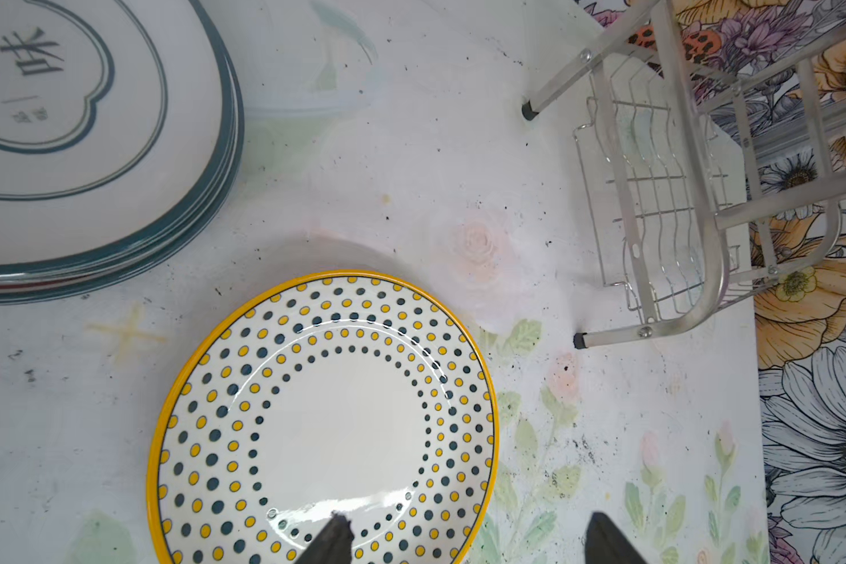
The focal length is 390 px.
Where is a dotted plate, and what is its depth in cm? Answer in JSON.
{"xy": [330, 407], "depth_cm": 25.8}
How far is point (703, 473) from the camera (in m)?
0.509
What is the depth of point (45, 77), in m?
0.174
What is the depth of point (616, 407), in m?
0.426
